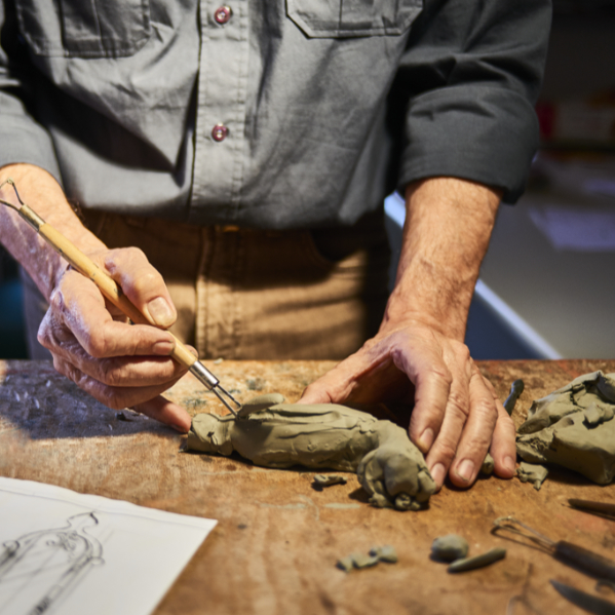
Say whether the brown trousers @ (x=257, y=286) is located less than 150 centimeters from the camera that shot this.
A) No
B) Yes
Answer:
B)
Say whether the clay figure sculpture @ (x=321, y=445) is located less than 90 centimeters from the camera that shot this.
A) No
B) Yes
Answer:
B)
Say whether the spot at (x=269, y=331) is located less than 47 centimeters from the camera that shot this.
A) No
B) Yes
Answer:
A)
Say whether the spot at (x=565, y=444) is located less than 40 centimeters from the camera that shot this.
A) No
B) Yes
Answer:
A)
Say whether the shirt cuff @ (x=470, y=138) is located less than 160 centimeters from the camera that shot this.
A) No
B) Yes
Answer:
B)
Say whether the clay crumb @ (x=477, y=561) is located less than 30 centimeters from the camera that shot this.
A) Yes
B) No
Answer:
B)
